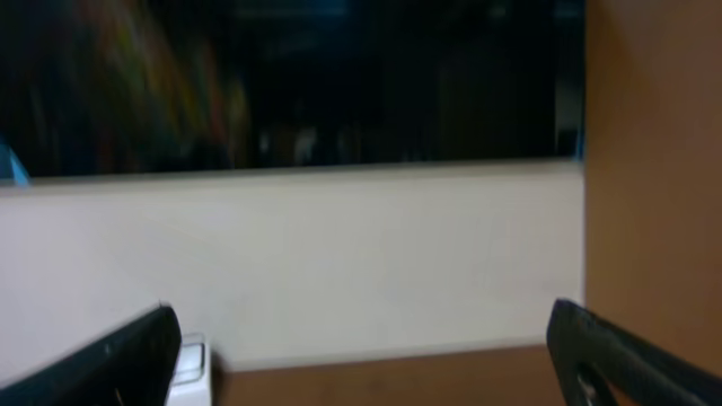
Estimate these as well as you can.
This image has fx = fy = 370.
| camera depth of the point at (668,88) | 55.8 centimetres |
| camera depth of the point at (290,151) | 67.7 centimetres |
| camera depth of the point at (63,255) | 65.8 centimetres |
